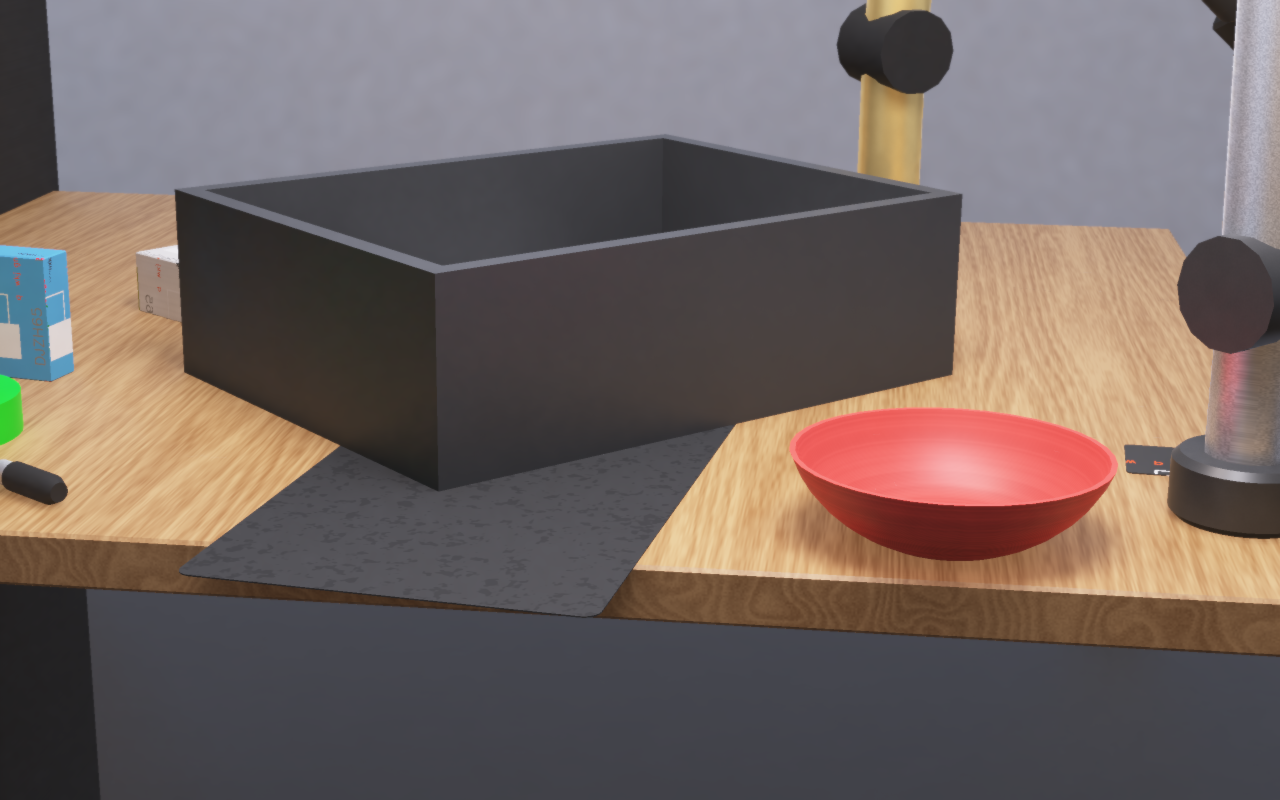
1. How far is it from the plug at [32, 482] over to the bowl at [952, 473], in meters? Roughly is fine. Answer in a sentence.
Measured point to point, the plug at [32, 482] and the bowl at [952, 473] are 0.5 m apart.
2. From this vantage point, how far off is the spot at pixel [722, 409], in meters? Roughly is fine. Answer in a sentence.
The camera's distance to the spot at pixel [722, 409] comes out to 1.2 m.
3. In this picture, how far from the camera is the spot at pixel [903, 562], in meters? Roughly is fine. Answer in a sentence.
Seen from the camera, the spot at pixel [903, 562] lies at a depth of 1.0 m.
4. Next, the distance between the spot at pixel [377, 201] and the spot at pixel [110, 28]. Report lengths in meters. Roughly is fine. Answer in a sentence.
The distance of the spot at pixel [377, 201] from the spot at pixel [110, 28] is about 2.9 m.
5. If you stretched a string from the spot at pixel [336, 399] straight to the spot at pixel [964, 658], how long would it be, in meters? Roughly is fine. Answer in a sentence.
In the real scene, the spot at pixel [336, 399] and the spot at pixel [964, 658] are separated by 1.6 m, point to point.
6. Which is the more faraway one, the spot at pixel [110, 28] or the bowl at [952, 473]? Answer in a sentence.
As for the spot at pixel [110, 28] and the bowl at [952, 473], the farther away is the spot at pixel [110, 28].
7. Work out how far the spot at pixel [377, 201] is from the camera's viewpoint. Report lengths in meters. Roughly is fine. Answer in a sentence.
The estimated depth of the spot at pixel [377, 201] from the camera is 1.4 m.
